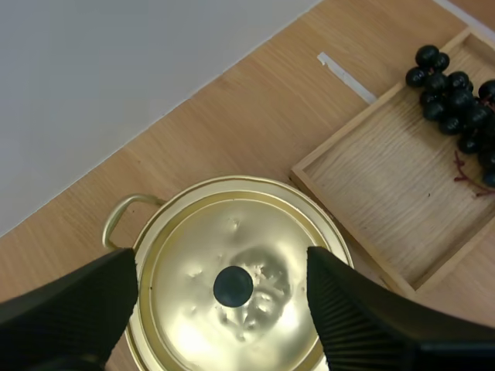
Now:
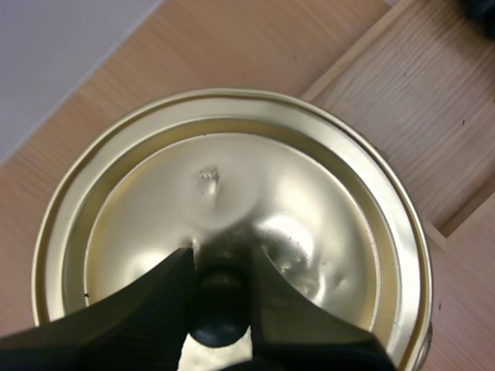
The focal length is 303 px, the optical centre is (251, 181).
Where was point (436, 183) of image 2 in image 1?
[408, 243]
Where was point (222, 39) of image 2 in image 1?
[240, 118]
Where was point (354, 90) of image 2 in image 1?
[340, 163]
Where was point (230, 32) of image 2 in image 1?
[247, 114]
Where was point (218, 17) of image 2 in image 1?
[238, 103]
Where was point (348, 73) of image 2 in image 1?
[335, 150]
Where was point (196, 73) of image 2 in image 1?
[217, 141]
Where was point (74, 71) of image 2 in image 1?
[125, 132]
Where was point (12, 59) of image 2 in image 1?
[81, 121]
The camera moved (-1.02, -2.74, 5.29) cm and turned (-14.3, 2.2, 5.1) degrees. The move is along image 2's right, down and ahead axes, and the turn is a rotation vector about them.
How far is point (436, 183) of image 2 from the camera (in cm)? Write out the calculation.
Same point in image 1: (408, 243)
Lens distortion: small
With the camera's turn undone = (408, 243) rotated by (14.3, -2.2, -5.1) degrees = (393, 153)
Parallax in x = 393 − 436 = -43 px
Pixels from centre = 393 − 251 = 142 px
Depth = (focal length × move right − pixels from centre × move ahead) / parallax = (303 × (-1.02) − 142 × 5.29) / (-43) = (-309.06 − 751.18) / (-43) = -1060.24 / (-43) = 24.7 cm
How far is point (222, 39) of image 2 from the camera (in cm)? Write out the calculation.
Same point in image 1: (240, 118)
Lens distortion: small
With the camera's turn undone = (240, 118) rotated by (14.3, -2.2, -5.1) degrees = (217, 35)
Parallax in x = 217 − 222 = -5 px, too small to triangulate
Estimated depth ≈ 25.8 cm
